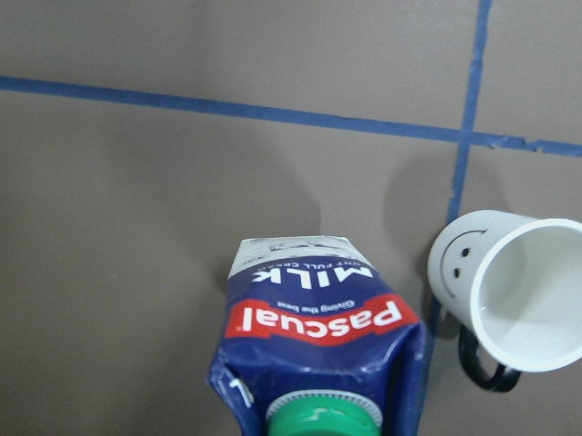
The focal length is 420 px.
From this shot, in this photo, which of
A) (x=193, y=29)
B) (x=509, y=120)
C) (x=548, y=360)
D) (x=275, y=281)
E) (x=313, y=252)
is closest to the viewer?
(x=275, y=281)

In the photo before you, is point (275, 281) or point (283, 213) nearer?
point (275, 281)

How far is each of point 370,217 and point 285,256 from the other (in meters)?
0.135

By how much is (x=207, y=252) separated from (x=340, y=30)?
0.194 m

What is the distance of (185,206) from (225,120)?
2.84 inches

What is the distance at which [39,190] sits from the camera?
316 millimetres

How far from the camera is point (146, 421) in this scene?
34.4 centimetres

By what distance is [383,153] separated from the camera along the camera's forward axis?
0.326 meters

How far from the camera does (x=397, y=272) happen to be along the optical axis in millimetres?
340

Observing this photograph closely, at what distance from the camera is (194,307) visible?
1.096 ft

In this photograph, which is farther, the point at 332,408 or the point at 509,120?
the point at 509,120

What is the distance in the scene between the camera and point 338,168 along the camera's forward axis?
326 millimetres

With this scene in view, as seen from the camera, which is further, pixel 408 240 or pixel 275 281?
pixel 408 240

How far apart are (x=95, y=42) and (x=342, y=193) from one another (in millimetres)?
212

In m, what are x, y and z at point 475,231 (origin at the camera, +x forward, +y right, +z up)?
(0.288, 0.125, -0.007)

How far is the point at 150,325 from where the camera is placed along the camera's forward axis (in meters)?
0.334

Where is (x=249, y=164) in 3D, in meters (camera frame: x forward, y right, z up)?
(0.322, -0.032, 0.042)

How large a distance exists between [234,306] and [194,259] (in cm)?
16.3

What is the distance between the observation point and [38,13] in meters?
0.299

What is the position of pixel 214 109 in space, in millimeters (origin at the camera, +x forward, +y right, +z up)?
(315, -57, 83)

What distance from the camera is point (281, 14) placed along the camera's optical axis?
1.012ft

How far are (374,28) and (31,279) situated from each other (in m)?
0.322

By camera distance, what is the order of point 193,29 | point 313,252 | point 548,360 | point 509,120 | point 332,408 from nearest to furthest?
point 332,408 → point 313,252 → point 548,360 → point 193,29 → point 509,120
